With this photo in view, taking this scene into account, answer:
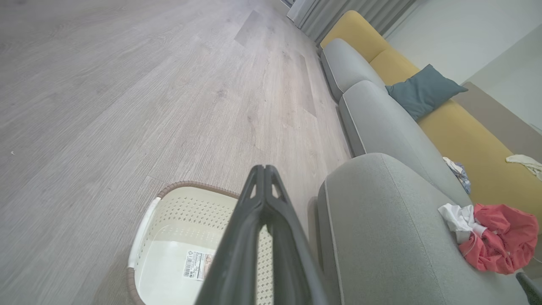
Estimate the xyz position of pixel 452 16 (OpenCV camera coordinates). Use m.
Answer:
(2.187, -1.543, 2.349)

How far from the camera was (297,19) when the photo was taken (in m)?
3.349

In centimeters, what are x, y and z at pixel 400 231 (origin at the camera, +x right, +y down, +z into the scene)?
(30.2, 19.8, 46.7)

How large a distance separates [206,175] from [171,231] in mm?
196

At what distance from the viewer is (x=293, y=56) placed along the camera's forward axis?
6.808 ft

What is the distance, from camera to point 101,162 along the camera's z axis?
48.5 centimetres

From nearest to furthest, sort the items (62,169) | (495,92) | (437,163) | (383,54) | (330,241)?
(62,169) < (330,241) < (437,163) < (495,92) < (383,54)

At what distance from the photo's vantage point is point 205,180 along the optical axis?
0.613m

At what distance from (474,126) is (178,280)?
1930 mm

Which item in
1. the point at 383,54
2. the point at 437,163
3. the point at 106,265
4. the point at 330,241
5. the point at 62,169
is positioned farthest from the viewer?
the point at 383,54

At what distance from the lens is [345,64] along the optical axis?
199.9 cm

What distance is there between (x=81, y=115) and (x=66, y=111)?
33 millimetres

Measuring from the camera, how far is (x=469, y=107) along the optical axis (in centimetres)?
168.0

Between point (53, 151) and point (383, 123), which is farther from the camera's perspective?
point (383, 123)

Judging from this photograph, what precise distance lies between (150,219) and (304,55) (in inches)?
94.34

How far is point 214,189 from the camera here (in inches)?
16.98

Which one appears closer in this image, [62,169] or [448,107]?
[62,169]

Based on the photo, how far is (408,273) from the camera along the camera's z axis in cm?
40.8

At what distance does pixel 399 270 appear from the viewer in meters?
0.420

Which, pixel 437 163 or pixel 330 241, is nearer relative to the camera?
pixel 330 241

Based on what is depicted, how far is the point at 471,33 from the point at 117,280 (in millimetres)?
3231

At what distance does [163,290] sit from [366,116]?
1443 mm

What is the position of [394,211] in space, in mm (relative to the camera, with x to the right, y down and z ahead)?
(309, 161, 505)
